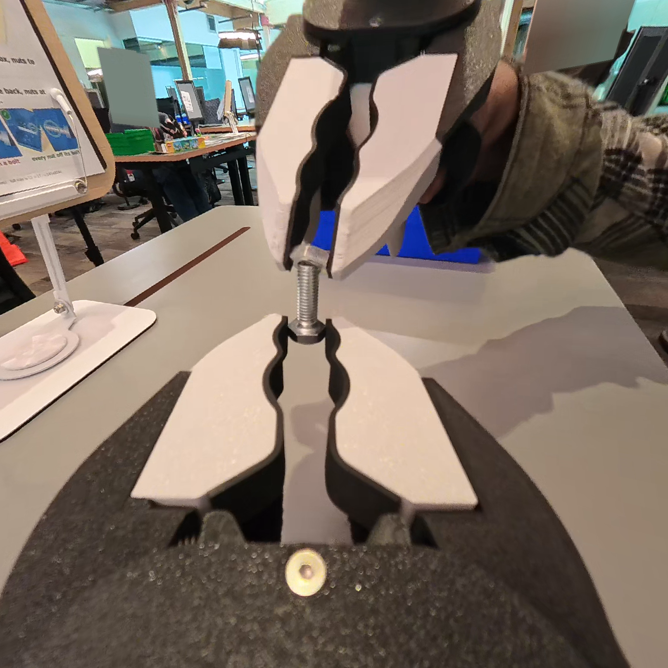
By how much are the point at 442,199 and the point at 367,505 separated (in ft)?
0.526

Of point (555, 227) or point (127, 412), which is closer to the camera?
point (555, 227)

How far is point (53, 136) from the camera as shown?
0.311 meters

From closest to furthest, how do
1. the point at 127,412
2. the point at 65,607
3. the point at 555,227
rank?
1. the point at 65,607
2. the point at 555,227
3. the point at 127,412

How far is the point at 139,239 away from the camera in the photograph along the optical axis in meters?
2.920

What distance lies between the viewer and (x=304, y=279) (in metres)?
0.116

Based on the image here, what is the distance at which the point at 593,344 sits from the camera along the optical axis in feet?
1.123

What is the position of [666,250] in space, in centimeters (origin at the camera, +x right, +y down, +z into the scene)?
(22.2, -5.6, 24.6)

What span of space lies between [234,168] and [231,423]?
3.571 meters

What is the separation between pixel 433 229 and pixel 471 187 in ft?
0.102

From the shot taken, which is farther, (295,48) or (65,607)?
(295,48)

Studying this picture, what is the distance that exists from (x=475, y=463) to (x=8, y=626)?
0.082 meters

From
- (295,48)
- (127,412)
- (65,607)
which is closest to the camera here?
(65,607)

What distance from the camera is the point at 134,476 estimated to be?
62mm

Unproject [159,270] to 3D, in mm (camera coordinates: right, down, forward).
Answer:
(-292, -104, 533)

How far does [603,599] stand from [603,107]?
265mm

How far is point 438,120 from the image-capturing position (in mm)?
118

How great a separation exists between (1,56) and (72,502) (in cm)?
42.1

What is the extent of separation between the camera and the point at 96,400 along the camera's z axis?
0.290m

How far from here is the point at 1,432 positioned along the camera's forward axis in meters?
0.257

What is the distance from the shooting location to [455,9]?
13.0cm

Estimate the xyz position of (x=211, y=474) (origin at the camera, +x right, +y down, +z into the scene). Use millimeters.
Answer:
(-25, 28, 65)
